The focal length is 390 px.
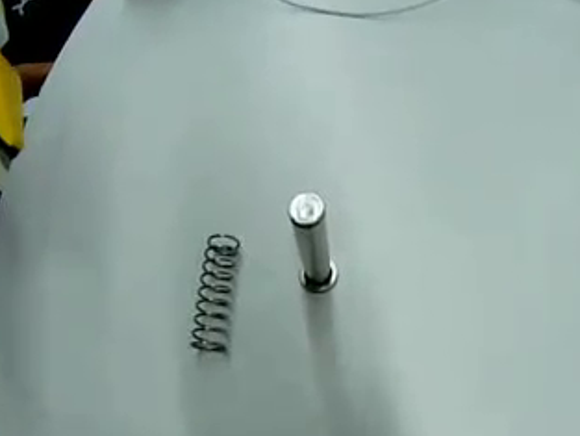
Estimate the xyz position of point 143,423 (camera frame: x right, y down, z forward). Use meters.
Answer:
(-0.072, 0.088, 0.153)

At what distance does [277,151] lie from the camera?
215 mm

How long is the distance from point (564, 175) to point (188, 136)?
0.223 meters

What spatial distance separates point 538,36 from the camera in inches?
10.21

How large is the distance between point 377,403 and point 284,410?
0.039 m

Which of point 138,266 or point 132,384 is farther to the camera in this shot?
point 138,266

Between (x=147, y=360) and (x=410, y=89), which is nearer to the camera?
(x=147, y=360)

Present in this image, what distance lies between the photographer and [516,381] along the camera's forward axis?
137 mm

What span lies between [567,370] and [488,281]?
5.8 centimetres

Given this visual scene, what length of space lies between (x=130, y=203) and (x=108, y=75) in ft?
0.501

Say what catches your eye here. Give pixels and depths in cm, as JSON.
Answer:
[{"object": "bare pin", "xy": [310, 242], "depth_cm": 13.4}]

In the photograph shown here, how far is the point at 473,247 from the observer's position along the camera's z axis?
0.561ft

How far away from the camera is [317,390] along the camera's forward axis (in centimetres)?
14.9

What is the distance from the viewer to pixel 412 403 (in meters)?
0.140

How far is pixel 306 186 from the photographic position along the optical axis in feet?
0.658

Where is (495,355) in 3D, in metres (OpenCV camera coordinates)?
(0.088, 0.057, 0.144)

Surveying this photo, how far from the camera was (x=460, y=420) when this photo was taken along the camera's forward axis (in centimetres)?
13.3

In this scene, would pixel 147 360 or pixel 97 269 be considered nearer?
pixel 147 360
